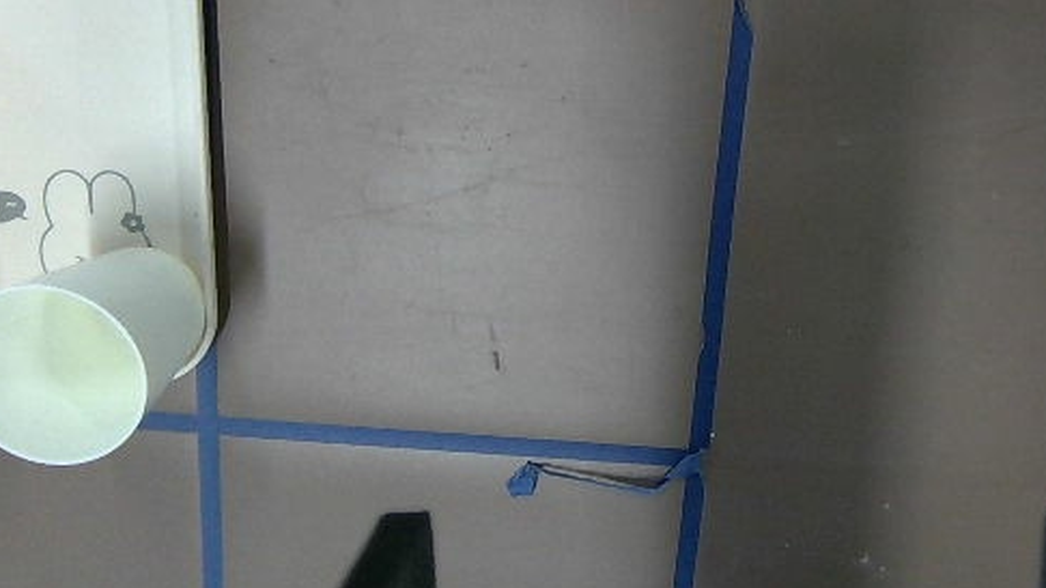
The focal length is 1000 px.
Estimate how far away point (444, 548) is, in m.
0.50
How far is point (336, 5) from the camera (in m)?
0.44
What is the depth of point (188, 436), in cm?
48.8
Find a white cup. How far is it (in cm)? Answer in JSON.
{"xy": [85, 345], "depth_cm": 45.4}
